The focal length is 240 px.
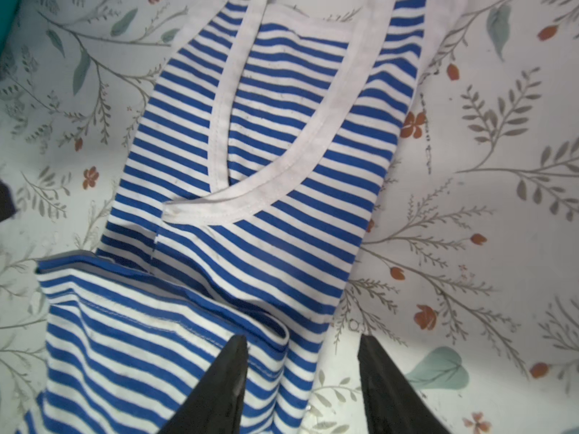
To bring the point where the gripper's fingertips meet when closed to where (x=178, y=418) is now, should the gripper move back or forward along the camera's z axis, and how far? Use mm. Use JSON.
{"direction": "back", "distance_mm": 34}

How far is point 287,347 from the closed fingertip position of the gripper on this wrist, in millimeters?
39

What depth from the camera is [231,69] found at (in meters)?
0.17

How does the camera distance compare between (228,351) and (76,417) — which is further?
(76,417)

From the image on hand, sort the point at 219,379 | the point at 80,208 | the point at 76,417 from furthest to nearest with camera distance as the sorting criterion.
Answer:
1. the point at 80,208
2. the point at 76,417
3. the point at 219,379

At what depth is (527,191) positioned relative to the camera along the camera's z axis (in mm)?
118

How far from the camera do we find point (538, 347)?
11.1 cm

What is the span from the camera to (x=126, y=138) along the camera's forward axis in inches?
7.63

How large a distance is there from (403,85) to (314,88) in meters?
0.05

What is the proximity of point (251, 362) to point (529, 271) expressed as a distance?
14.6 cm

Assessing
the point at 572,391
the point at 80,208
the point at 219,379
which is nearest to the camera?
the point at 219,379

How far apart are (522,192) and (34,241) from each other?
0.34 m

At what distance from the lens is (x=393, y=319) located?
0.425 ft

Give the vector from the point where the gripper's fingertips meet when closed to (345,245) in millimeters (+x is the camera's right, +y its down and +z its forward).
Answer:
(27, -33, 40)

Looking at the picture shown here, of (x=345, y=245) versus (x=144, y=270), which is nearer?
(x=345, y=245)

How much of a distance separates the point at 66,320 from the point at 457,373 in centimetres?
22.0

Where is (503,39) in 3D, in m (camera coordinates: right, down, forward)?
(0.122, -0.095, 0.128)

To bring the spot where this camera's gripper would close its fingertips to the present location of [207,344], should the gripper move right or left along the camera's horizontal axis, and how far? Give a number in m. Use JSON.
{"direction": "left", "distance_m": 0.048}

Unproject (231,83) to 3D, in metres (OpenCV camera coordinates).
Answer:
(-0.040, -0.087, 0.170)

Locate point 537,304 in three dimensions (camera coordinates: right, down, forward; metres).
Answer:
(0.122, 0.040, 0.112)

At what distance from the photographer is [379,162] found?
13.5cm

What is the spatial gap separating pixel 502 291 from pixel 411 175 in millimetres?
71

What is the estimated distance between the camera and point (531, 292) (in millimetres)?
114

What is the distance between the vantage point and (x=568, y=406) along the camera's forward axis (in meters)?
0.11

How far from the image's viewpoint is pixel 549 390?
10.8 centimetres

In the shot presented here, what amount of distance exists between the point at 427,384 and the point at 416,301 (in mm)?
39

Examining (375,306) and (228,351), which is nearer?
(228,351)
